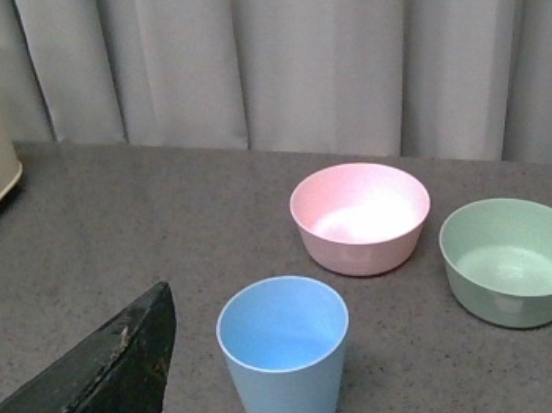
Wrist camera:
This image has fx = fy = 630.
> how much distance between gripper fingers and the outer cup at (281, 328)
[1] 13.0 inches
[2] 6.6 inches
1
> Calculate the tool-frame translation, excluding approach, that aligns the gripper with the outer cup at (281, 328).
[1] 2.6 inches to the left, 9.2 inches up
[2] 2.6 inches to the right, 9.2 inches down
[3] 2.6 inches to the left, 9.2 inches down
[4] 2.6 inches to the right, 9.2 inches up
3
